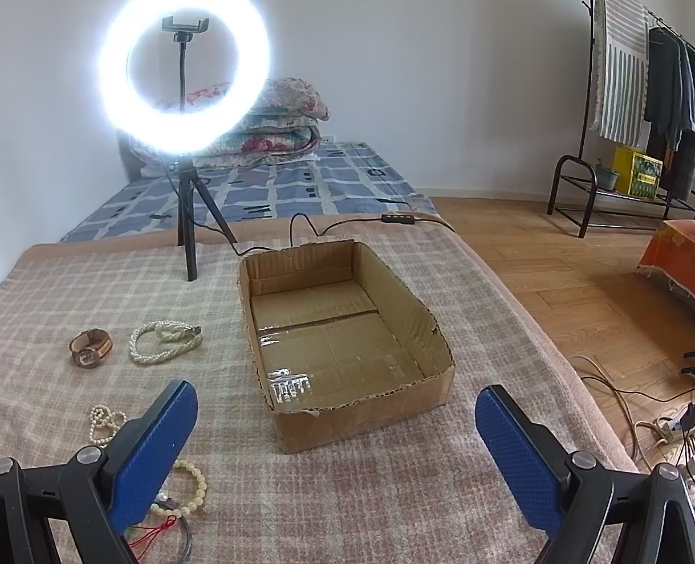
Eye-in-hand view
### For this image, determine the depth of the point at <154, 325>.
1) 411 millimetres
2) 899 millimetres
1

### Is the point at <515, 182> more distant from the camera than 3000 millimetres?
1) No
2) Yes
1

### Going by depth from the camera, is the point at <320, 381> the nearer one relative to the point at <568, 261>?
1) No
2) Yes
2

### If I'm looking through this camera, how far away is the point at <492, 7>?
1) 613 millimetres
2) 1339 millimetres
2

